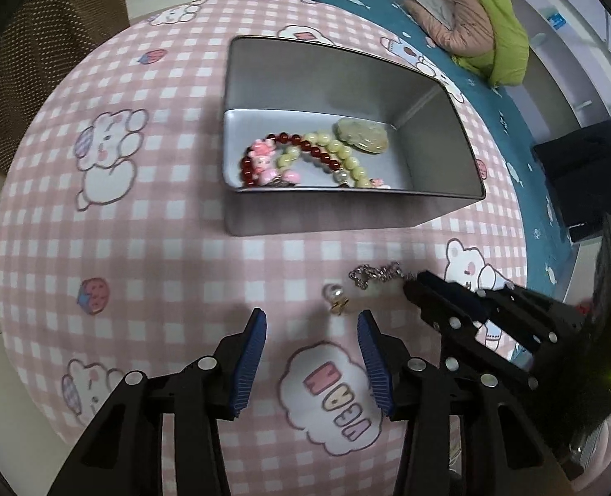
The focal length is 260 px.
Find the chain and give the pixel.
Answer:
[375,273]

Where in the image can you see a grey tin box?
(353,224)

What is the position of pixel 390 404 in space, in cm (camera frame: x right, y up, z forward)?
(2.6, -4.8, 6.4)

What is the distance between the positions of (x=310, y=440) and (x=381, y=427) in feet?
0.179

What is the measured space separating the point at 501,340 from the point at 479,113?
3.313 ft

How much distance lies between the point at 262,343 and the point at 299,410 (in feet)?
0.208

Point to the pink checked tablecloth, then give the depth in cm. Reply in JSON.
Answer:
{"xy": [145, 241], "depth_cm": 12.8}

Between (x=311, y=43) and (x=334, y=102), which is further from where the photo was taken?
(x=334, y=102)

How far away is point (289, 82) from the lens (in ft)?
0.449

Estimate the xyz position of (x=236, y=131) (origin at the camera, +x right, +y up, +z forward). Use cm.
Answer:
(-4.6, 7.8, 15.4)

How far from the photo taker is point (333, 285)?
156 millimetres

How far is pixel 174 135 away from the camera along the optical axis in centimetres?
14.3

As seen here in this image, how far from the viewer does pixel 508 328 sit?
4.72 inches

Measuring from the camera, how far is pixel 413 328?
6.56 inches

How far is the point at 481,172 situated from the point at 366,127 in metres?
0.163

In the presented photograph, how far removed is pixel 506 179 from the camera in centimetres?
24.6

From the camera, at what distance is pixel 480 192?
0.123m

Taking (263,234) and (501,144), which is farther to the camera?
(501,144)

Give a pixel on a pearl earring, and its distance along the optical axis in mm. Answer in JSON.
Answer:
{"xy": [335, 296], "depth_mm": 154}

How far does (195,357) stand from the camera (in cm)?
12.5

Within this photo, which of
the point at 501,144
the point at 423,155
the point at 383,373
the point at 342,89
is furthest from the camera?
the point at 501,144
